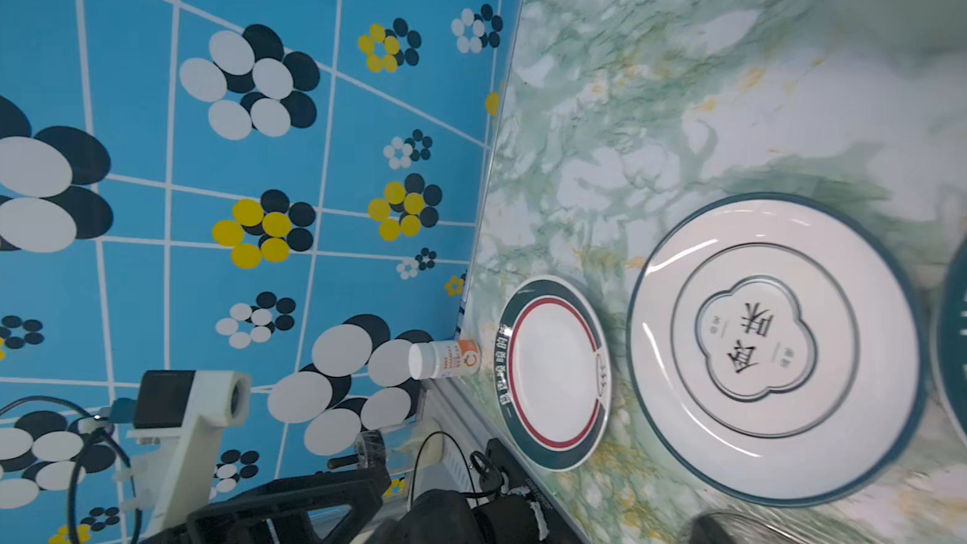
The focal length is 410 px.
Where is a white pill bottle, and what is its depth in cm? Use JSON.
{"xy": [444, 359], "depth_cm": 51.0}
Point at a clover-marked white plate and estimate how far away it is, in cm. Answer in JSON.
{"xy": [772, 350], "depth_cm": 26.1}
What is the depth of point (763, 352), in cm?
26.5
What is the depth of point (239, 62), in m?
0.411
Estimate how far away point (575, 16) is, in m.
0.403
